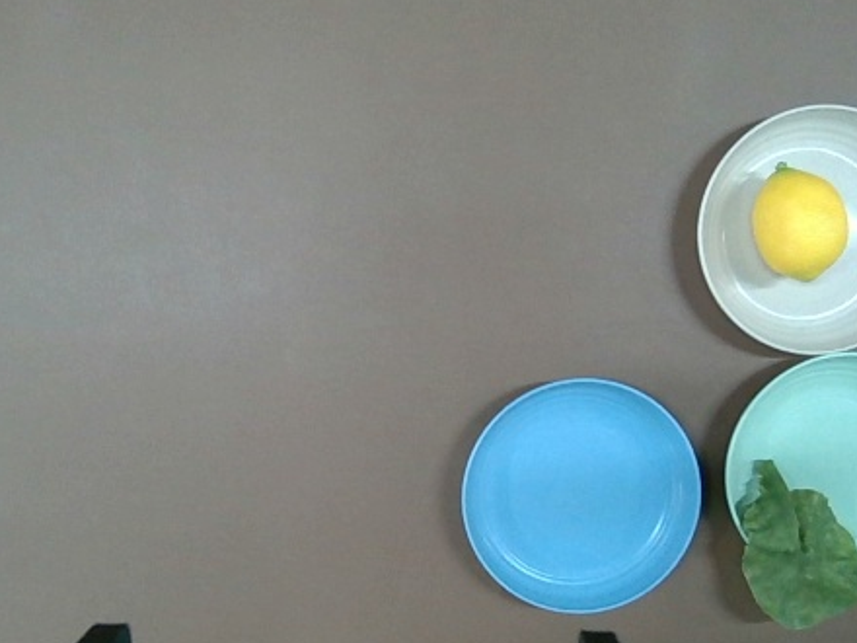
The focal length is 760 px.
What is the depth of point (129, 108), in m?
0.618
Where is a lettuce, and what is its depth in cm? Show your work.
Location: (801, 560)
Edge pixels: (754, 469), (829, 619)
Span in pixels = sqrt((829 - 754)^2 + (619 - 469)^2) = 168 px
True span ≈ 13.0 cm
Distance = focal length * true span / span in pixels = 760 * 13.0 / 168 = 58.8 cm
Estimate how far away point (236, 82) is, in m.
0.616
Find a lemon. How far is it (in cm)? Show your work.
Location: (797, 213)
Edge pixels: (783, 272), (817, 175)
Span in pixels = sqrt((817 - 783)^2 + (272 - 175)^2) = 103 px
True span ≈ 7.7 cm
Distance = focal length * true span / span in pixels = 760 * 7.7 / 103 = 56.8 cm
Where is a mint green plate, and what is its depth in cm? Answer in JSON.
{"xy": [854, 427], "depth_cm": 63.2}
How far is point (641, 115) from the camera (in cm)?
61.7
